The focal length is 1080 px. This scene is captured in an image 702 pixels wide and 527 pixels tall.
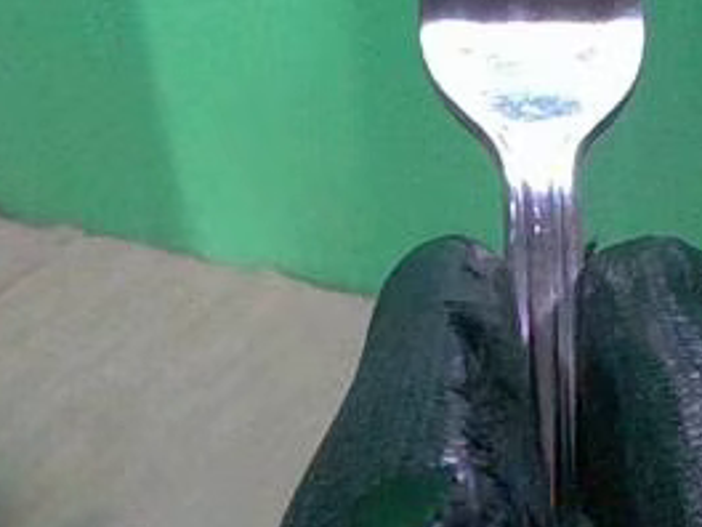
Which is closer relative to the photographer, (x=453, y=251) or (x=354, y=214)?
(x=453, y=251)

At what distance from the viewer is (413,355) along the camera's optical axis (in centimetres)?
7.5

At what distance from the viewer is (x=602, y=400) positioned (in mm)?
76

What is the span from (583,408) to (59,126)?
1.239 feet

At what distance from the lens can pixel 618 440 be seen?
7.0 cm

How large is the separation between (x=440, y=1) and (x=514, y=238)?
32 millimetres

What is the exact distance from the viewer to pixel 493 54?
0.365ft

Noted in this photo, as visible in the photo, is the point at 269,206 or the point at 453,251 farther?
the point at 269,206

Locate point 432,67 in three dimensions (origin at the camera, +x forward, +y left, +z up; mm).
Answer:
(112, -9, 20)

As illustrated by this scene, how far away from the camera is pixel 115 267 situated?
440 mm

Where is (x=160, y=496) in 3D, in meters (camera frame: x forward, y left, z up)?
(0.338, 0.056, -0.070)

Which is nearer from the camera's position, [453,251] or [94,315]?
[453,251]

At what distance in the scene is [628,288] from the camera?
83 mm

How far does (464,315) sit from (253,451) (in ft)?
0.91

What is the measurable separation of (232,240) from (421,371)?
346 millimetres

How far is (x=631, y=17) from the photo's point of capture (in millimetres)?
111

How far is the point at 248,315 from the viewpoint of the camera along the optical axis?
404 mm

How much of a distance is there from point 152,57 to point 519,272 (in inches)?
12.21

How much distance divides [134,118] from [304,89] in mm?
81

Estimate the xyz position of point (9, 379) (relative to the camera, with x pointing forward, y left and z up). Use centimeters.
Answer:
(39.5, 11.8, -4.0)

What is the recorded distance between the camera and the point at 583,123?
106 mm
